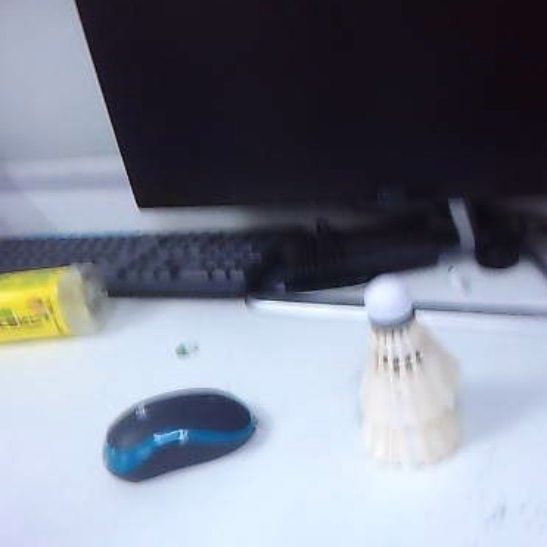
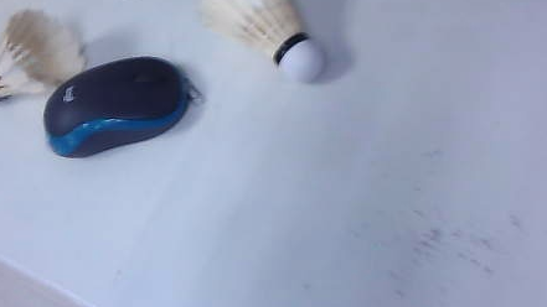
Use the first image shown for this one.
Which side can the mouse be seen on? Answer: left
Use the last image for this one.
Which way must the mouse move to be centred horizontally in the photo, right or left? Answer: right
